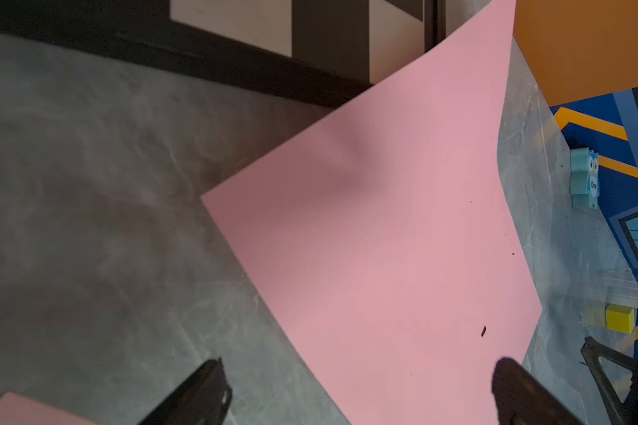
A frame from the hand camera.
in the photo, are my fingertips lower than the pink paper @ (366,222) Yes.
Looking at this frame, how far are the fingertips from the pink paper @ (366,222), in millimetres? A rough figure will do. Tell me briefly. The distance from the fingertips to the pink paper @ (366,222) is 88 millimeters.
